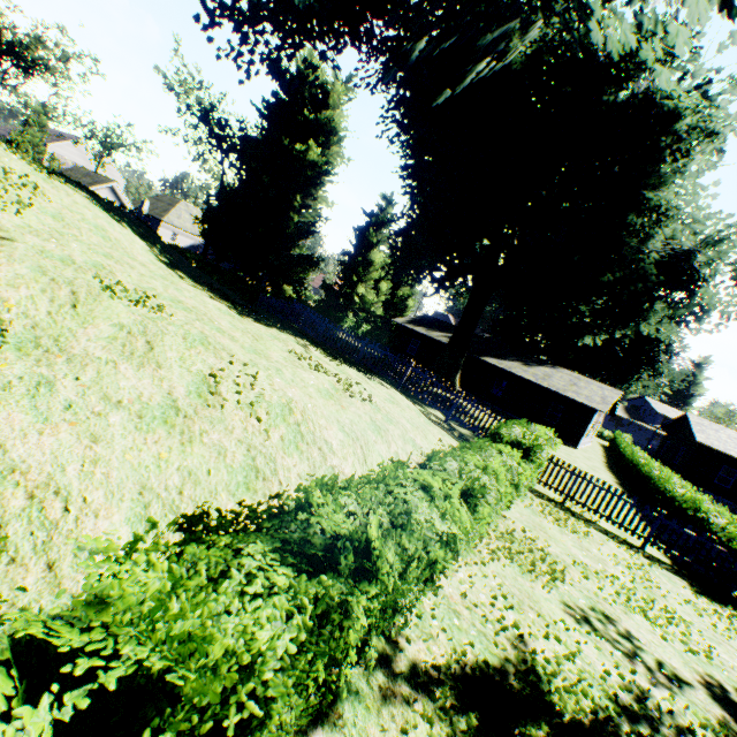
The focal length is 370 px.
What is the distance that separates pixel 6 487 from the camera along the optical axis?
360 centimetres

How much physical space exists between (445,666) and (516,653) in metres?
1.30

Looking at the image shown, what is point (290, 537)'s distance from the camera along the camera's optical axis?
2773 mm

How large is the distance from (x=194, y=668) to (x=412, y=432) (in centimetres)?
937

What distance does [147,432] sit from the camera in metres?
4.89

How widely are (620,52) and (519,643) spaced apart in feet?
34.6

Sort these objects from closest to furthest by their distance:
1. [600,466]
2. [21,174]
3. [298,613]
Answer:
1. [298,613]
2. [21,174]
3. [600,466]

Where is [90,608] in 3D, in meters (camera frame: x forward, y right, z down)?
(1.72, -1.30, 1.12)

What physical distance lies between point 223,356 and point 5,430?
343 centimetres

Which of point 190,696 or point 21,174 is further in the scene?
point 21,174

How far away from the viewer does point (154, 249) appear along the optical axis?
12820 mm

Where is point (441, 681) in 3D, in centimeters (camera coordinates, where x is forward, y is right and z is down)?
(413, 82, 351)

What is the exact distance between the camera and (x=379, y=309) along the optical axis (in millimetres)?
47469

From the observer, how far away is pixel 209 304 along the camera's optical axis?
393 inches

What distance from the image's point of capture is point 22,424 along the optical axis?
404 centimetres

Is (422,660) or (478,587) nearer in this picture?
(422,660)

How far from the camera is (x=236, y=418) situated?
599cm

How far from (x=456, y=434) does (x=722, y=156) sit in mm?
19731

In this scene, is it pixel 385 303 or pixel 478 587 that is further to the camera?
pixel 385 303

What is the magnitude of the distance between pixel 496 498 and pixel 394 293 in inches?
1870

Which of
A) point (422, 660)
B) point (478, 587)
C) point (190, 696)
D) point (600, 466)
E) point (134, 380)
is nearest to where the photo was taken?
point (190, 696)

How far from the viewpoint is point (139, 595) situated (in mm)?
1743

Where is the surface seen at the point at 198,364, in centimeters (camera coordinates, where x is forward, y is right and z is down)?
(632, -292, -7)
